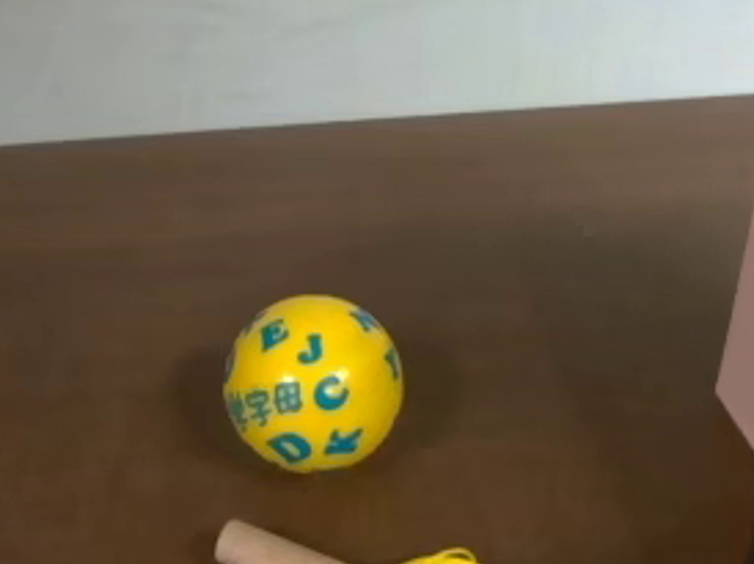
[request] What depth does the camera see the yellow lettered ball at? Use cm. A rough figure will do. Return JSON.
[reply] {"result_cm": 32}
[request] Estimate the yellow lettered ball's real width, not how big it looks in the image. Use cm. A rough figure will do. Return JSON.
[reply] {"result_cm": 7}
